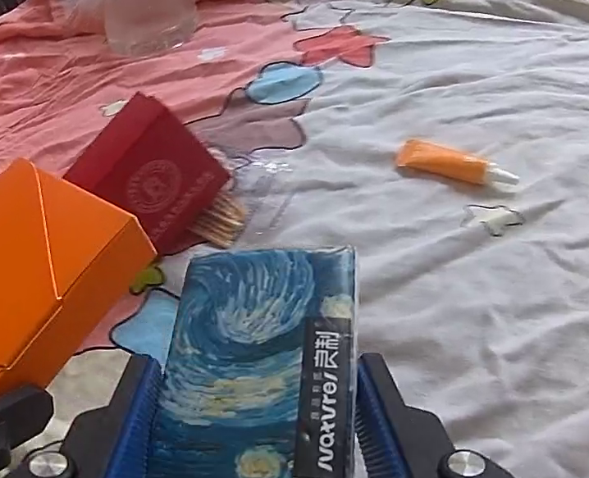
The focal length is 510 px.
**Depth to the surface at (x=128, y=387), please. In cm, please.**
9.7 cm.

**Which one is closer to the lens, the surface at (x=572, y=232) or the surface at (x=280, y=77), in this image?**
The surface at (x=572, y=232).

**Would you say the surface at (x=106, y=380) is behind the surface at (x=75, y=117), depth-wise, from the camera's view? Yes or no?**
No.

**Which is the closer of the two, the surface at (x=373, y=93) or the surface at (x=348, y=176)?**
The surface at (x=348, y=176).

